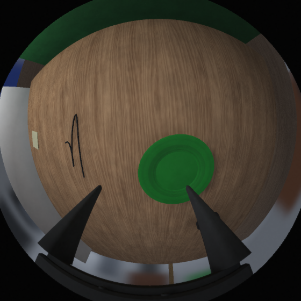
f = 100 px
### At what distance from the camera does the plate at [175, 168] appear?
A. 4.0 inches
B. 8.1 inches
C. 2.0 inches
B.

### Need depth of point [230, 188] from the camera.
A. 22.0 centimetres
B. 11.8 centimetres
A.

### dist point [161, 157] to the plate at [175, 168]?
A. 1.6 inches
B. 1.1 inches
A.

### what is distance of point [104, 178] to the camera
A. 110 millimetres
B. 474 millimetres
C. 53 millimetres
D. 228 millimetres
D.

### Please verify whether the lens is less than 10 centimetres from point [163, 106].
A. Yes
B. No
B.

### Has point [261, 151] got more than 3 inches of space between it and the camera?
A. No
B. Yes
B.

